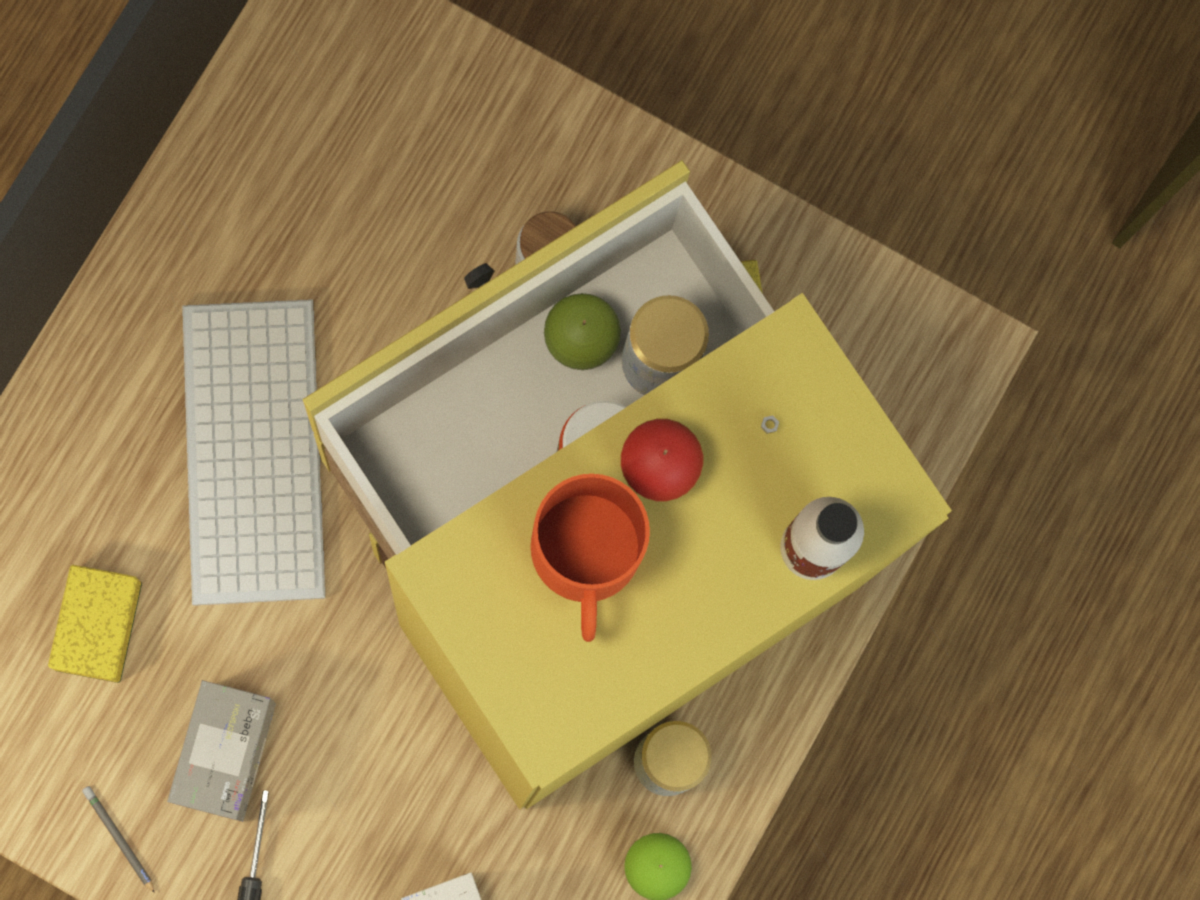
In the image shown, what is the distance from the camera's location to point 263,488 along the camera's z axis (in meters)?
2.548

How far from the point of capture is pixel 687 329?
2144mm

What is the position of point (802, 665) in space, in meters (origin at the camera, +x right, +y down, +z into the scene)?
(0.201, 0.214, 2.563)

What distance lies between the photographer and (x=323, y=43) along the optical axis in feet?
8.683

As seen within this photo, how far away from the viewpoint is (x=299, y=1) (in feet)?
8.704

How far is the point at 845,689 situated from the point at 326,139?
1.176 meters

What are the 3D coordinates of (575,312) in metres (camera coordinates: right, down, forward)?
(-0.021, -0.118, 2.205)

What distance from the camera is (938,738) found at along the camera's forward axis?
11.188 feet

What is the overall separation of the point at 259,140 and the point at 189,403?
283 millimetres

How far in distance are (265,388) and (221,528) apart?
0.146m

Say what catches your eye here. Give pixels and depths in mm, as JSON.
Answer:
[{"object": "can", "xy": [663, 341], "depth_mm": 2141}, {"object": "mug", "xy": [589, 541], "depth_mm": 2069}]

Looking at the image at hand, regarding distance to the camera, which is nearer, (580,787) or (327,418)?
(327,418)

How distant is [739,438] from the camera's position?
2094 millimetres

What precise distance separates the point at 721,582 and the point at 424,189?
2.368 ft

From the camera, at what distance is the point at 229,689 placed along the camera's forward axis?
8.051ft

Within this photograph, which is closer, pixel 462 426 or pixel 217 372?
pixel 462 426

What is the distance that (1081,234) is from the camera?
353.9cm
